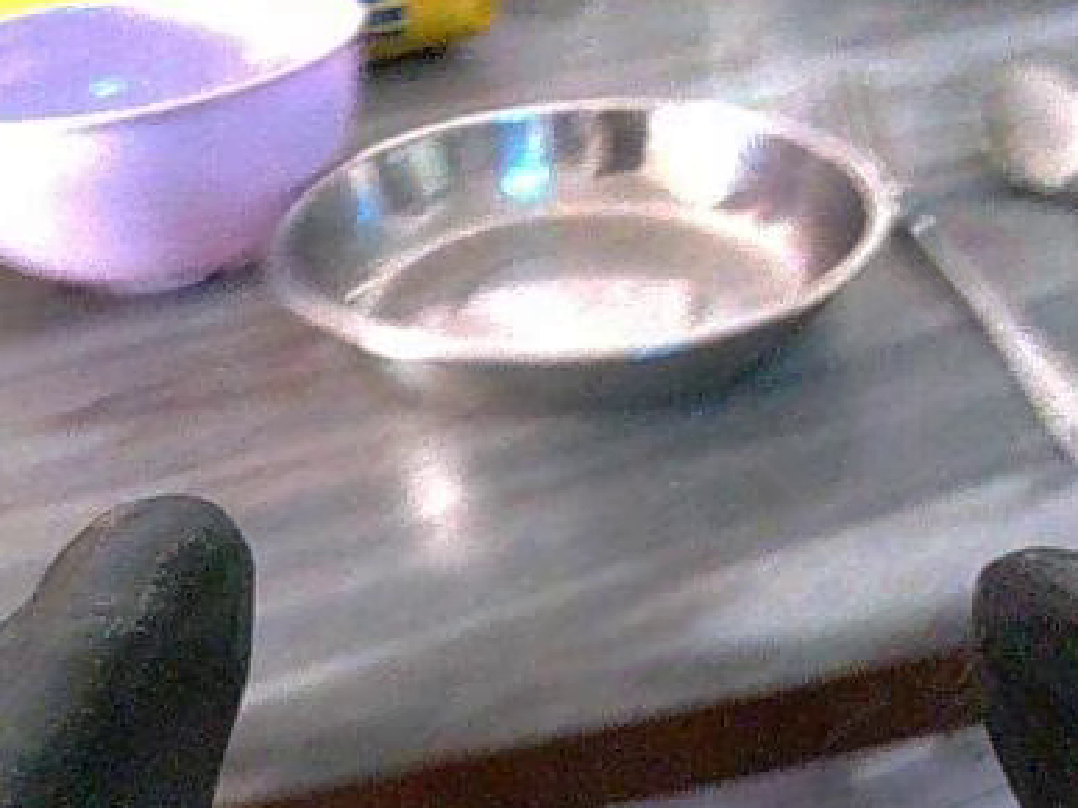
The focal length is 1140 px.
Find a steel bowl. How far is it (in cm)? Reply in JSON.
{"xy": [577, 238], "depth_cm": 32.9}
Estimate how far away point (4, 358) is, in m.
0.31
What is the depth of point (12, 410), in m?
0.29
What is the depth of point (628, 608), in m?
0.22
